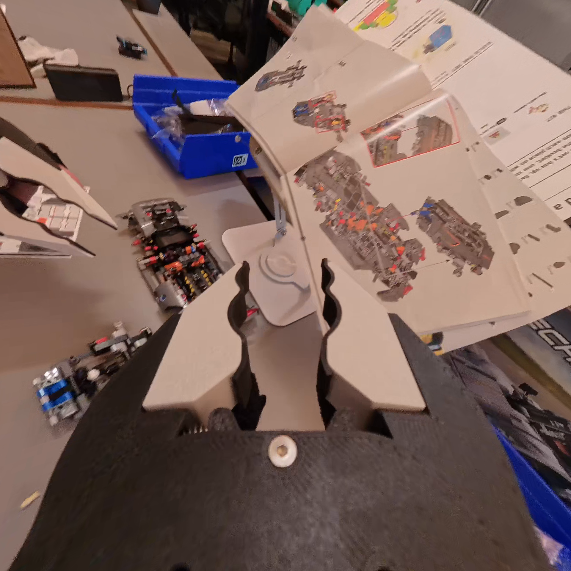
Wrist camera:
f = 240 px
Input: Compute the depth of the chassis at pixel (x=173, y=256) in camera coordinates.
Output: Approx. 14.8 in
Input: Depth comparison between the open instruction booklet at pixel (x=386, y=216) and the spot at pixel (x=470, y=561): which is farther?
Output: The open instruction booklet at pixel (x=386, y=216)
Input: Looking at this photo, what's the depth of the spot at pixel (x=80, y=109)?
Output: Approx. 21.0 in
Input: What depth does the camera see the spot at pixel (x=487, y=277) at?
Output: Approx. 9.0 in
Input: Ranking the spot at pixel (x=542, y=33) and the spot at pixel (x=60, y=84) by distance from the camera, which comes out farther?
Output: The spot at pixel (x=542, y=33)
